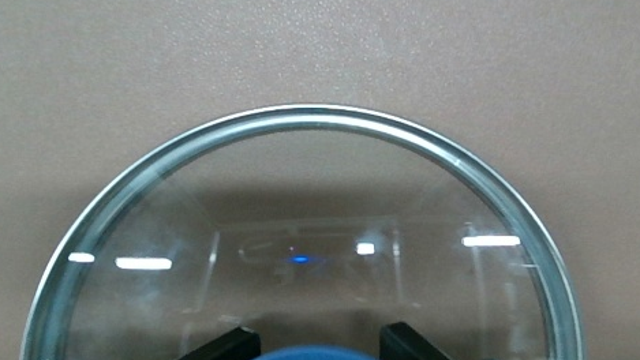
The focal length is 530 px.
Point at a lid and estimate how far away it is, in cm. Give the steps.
Location: (304, 225)
Opposite edges: (56, 250), (557, 251)
Apparent span = sqrt((557 - 56)^2 + (251 - 250)^2) = 501 px
Physical span: about 15.1 cm
Distance = focal length * physical span / apparent span = 530 * 15.1 / 501 = 16.0 cm
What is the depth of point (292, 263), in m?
0.165
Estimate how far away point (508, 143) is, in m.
0.170
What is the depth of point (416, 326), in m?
0.168
